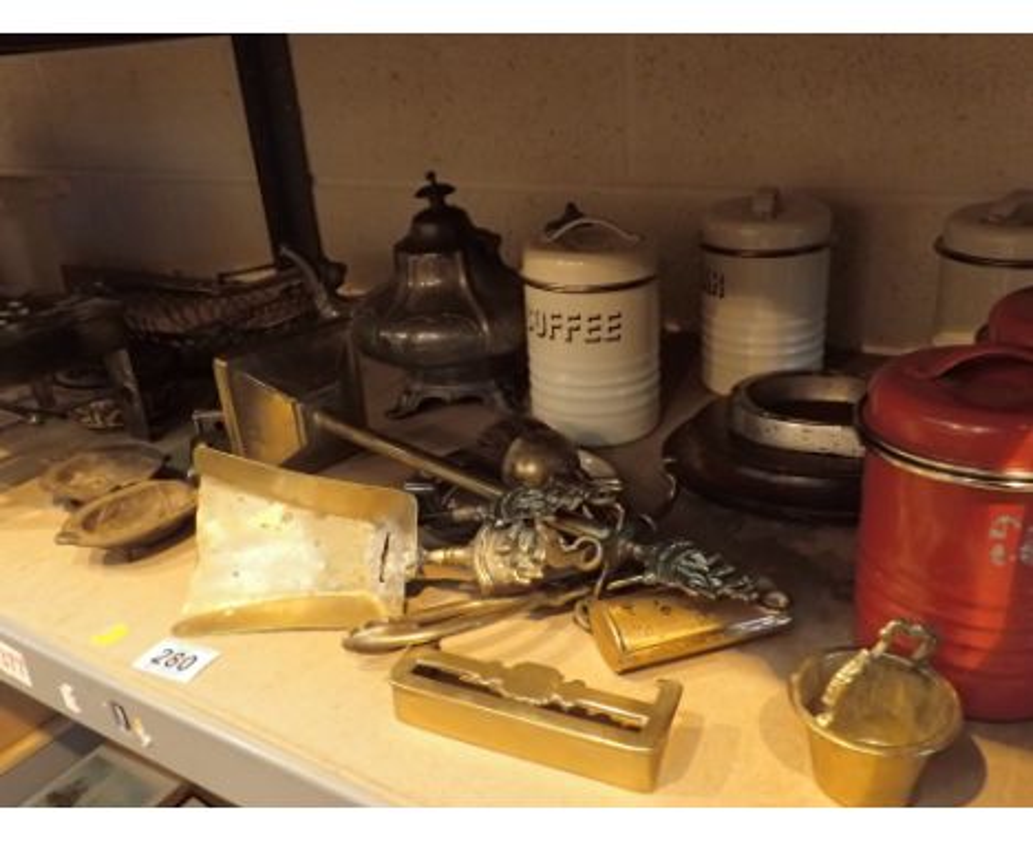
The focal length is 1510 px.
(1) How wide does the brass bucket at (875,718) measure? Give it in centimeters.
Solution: The brass bucket at (875,718) is roughly 10.5 cm across.
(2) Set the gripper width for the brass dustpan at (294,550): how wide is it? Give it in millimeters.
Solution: The width of the brass dustpan at (294,550) is 104 mm.
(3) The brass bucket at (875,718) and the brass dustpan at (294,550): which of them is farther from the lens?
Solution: From the camera's viewpoint, the farther of the brass bucket at (875,718) and the brass dustpan at (294,550) is the brass dustpan.
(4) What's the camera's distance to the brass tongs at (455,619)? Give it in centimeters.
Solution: Looking through the camera, the brass tongs at (455,619) is about 96.2 cm away.
